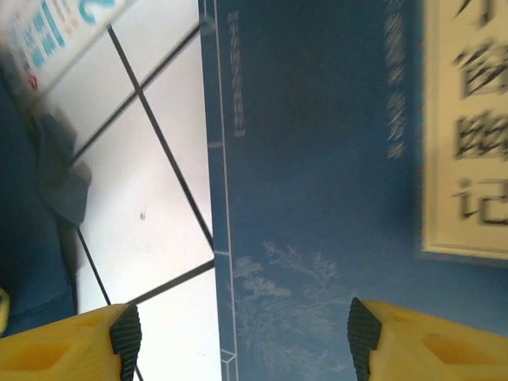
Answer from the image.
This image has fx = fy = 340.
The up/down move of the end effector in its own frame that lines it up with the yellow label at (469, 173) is 3.3 centimetres up.
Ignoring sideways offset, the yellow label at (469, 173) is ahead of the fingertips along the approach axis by 2.6 centimetres.
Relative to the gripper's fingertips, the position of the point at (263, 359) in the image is lower.
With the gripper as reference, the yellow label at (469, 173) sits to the right.
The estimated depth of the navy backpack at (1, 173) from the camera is 19.3 centimetres.
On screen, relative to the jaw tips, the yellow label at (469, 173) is higher.
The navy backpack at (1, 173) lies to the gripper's left.
